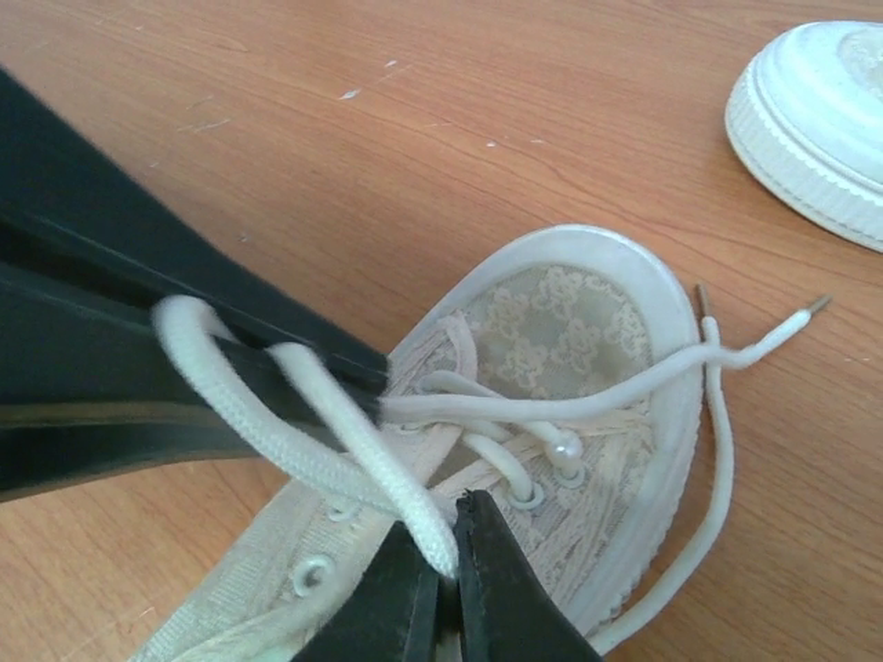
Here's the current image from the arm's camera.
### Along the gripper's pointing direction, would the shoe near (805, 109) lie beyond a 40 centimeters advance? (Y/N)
N

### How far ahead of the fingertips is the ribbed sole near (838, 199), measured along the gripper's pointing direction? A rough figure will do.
about 15 centimeters

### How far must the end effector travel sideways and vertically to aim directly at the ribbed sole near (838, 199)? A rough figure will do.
right 16 centimeters, up 3 centimeters

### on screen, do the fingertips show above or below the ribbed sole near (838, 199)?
below

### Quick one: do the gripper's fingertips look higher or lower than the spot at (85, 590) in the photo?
higher

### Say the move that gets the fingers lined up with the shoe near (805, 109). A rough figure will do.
right 14 centimeters, up 6 centimeters

